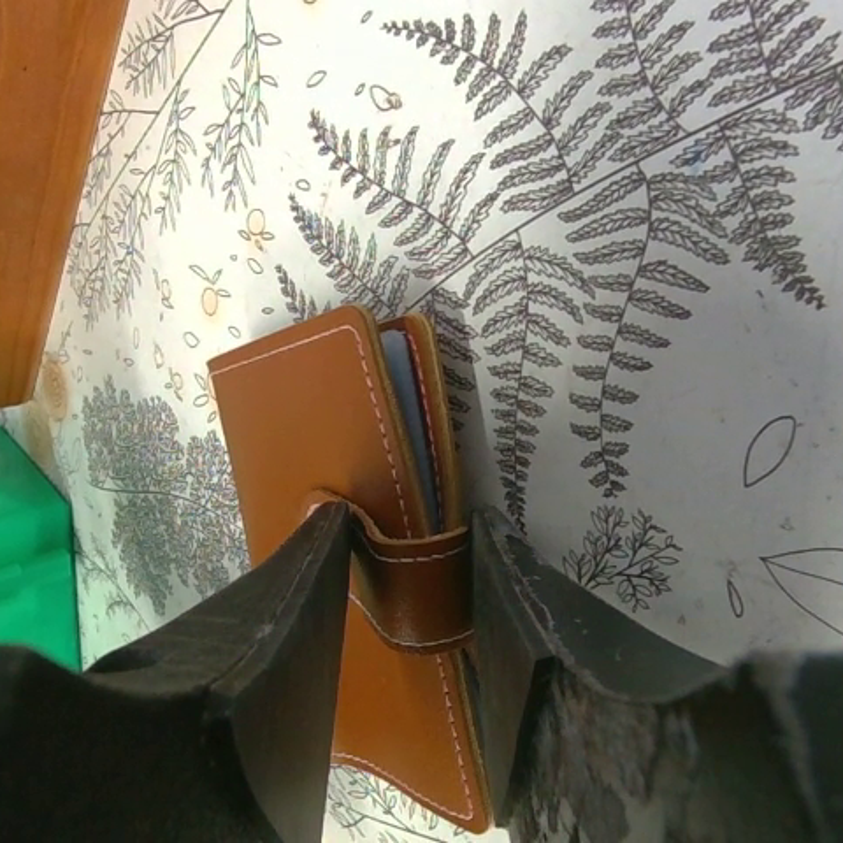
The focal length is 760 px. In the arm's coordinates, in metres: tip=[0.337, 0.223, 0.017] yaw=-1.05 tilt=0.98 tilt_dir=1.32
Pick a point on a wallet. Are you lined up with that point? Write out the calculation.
Wallet: at (331, 399)
Going straight down, the gripper lands at: (408, 523)
Error right in the picture ≈ -0.017 m
Error up in the picture ≈ 0.022 m
Picture right, in the arm's axes = (cos(yaw), sin(yaw)) = (cos(-1.05), sin(-1.05)) = (0.498, -0.867)
Picture up, in the arm's axes = (-sin(yaw), cos(yaw)) = (0.867, 0.498)
Move = error right × picture right + error up × picture up = -0.017 × (0.498, -0.867) + 0.022 × (0.867, 0.498) = (0.011, 0.026) m
New position = tip + move = (0.337, 0.223) + (0.011, 0.026) = (0.348, 0.249) m
Distance to move = √(0.011² + 0.026²) = 0.028 m
Lined up (within 0.02 m)? 0.028 ≥ 0.02, so no
